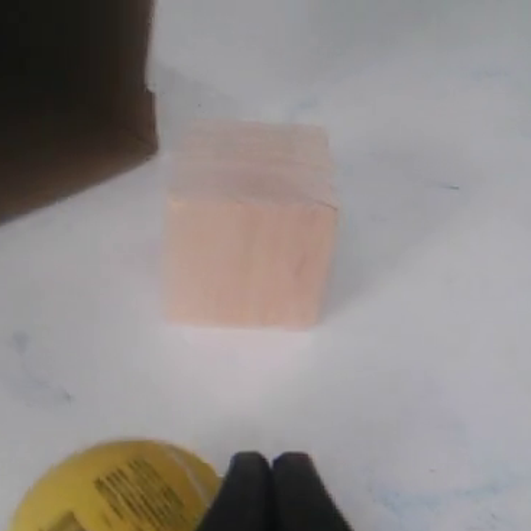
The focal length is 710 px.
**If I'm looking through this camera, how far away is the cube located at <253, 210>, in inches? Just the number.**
9.3

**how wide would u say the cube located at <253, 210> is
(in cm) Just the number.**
5.6

